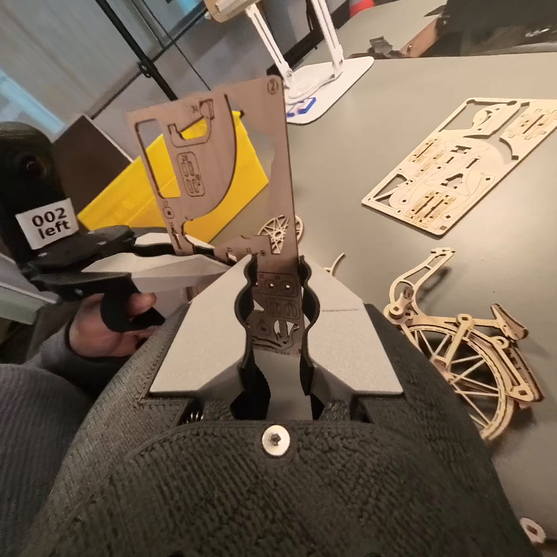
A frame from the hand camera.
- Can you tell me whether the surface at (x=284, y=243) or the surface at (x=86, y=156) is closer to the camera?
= surface at (x=284, y=243)
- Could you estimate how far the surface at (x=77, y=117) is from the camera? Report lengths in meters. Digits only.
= 1.98
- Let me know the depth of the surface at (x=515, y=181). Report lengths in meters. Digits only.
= 0.19
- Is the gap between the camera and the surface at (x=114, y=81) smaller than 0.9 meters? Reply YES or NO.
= NO
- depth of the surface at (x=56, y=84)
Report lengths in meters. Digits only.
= 1.86
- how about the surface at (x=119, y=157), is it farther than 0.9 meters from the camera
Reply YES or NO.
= YES
